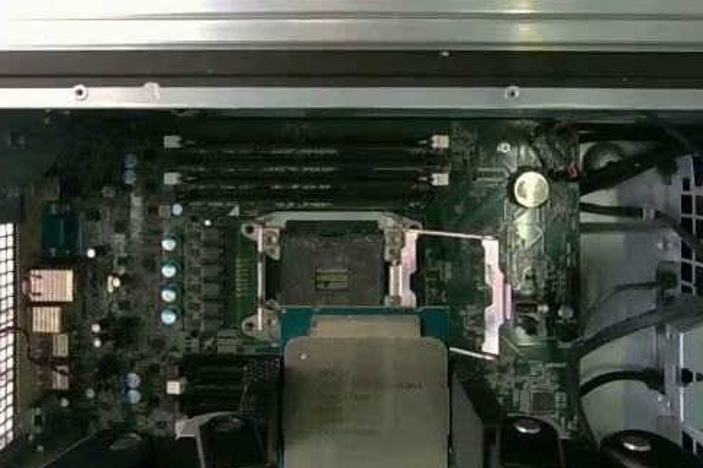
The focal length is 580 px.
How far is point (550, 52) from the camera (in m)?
0.18
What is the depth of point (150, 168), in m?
0.33
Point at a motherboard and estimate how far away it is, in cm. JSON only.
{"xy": [167, 265], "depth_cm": 32.3}
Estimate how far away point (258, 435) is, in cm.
10.4
